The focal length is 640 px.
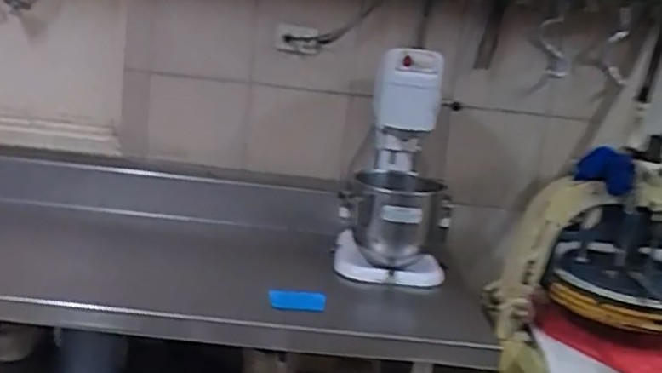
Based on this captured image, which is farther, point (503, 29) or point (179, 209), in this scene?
point (179, 209)

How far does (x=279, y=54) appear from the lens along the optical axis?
5.965ft

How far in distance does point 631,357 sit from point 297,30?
1.15m

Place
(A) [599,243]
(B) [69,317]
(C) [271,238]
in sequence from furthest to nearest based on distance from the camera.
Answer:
1. (C) [271,238]
2. (A) [599,243]
3. (B) [69,317]

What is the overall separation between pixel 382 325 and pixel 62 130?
1.21 metres

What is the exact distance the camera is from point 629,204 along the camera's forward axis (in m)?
1.39

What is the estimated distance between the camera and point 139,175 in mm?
1850

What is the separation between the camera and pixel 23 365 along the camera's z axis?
1.57 metres

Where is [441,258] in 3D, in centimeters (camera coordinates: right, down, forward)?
(29.8, 19.4, 173.3)

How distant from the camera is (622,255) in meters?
1.48

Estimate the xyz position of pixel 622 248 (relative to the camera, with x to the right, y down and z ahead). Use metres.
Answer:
(0.661, 0.140, 1.455)

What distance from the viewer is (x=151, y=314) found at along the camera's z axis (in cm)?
129.1

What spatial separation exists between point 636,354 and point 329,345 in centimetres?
65.9

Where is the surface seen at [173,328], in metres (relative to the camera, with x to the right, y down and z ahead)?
(-0.321, 0.288, 1.303)

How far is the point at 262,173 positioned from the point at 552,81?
846 millimetres

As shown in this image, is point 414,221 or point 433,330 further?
point 414,221

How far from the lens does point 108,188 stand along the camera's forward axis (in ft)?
6.11

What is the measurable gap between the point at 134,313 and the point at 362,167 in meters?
0.79

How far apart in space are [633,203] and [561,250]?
212 mm

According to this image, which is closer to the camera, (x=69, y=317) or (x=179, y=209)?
(x=69, y=317)

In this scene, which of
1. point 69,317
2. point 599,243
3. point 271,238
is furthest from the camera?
point 271,238

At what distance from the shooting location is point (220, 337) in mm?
1302

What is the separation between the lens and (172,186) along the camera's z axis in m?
1.85
